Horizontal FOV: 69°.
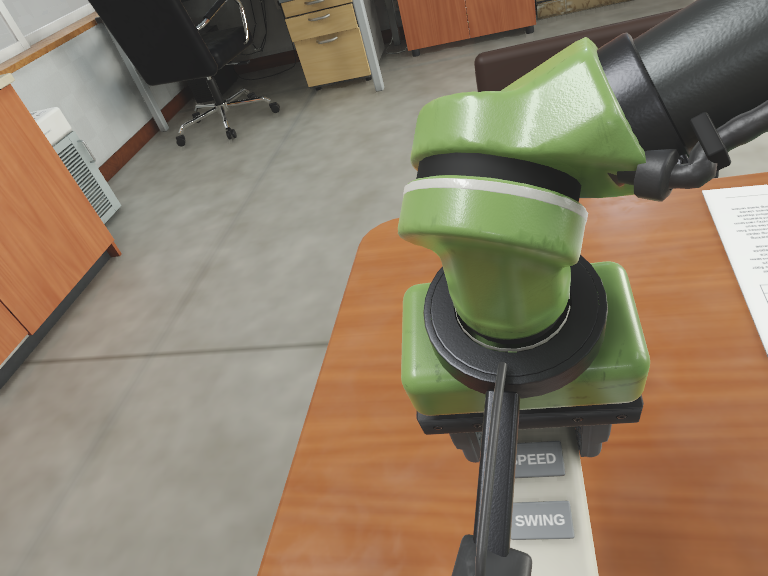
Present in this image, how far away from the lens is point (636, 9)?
3302 mm

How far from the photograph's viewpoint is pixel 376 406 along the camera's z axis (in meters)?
0.541

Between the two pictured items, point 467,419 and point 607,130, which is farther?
point 467,419

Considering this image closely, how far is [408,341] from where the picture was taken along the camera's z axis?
23.3 cm

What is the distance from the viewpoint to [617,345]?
0.208 metres

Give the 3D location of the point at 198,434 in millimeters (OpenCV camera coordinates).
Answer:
(-521, 412, 1566)

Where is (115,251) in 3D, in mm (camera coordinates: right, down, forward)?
(-1196, -163, 2485)

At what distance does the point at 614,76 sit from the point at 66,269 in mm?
2429

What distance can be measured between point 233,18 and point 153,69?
4.156 ft

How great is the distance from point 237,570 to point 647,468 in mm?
1073

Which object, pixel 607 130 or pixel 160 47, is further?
pixel 160 47

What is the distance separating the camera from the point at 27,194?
204.5 centimetres

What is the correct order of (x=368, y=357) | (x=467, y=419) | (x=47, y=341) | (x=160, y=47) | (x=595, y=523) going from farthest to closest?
(x=160, y=47)
(x=47, y=341)
(x=368, y=357)
(x=595, y=523)
(x=467, y=419)

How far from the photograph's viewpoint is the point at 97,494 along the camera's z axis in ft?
4.888

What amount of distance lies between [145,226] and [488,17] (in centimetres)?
234.0

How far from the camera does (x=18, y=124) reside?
6.671 feet

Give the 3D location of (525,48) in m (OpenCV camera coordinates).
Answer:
(0.226, -0.382, 0.889)

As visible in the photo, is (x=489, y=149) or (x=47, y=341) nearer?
(x=489, y=149)

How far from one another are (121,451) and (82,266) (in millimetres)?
993

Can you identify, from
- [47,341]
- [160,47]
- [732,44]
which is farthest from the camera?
[160,47]

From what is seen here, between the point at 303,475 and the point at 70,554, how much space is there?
121.2cm

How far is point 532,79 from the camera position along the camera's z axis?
144 mm

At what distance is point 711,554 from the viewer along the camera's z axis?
0.375 metres
